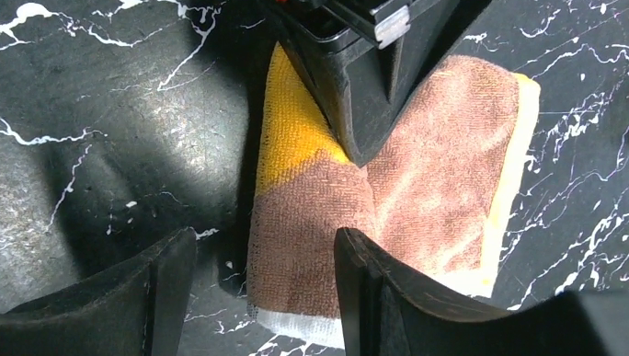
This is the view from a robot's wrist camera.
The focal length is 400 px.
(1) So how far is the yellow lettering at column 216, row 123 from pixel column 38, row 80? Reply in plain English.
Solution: I can't tell, because I don't see any yellow lettering.
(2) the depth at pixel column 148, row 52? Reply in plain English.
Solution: Pixel column 148, row 52 has a depth from the camera of 0.150m.
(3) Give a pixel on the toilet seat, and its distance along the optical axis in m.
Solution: I can't tell, because I don't see any toilet seat.
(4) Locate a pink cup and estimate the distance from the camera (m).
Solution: I don't see the pink cup anywhere in the frame.
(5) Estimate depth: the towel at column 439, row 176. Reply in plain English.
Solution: Along the camera's viewing axis, the towel at column 439, row 176 is 0.208m out.
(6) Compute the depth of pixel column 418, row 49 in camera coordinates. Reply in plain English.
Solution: The range from the camera to pixel column 418, row 49 is 0.141m.
